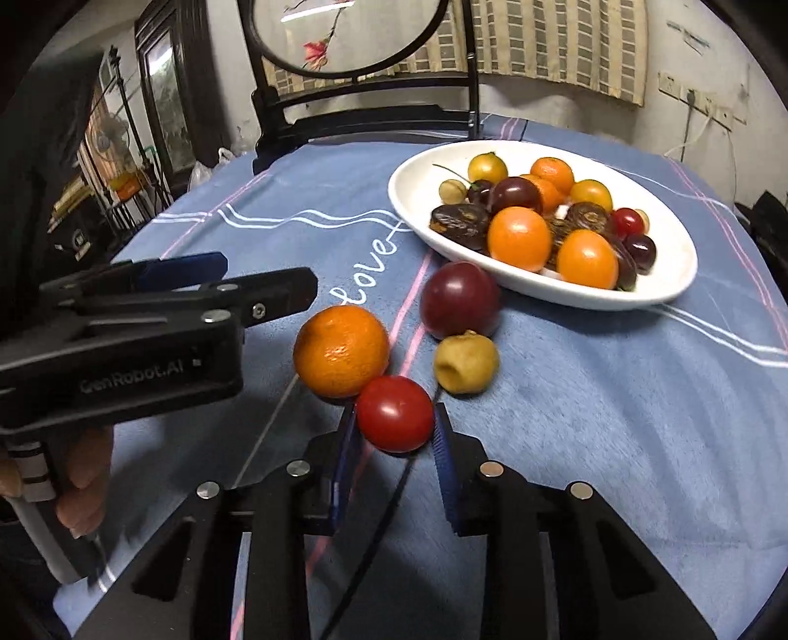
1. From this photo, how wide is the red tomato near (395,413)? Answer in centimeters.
Somewhere near 2.9 centimeters.
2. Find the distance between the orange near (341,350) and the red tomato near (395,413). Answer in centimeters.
About 3.4 centimeters, straight-line.
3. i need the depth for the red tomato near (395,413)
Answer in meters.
I'd say 0.107 meters.
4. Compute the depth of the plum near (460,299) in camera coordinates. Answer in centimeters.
I'd say 13.0 centimeters.
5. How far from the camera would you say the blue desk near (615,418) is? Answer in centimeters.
It's roughly 11.1 centimeters from the lens.
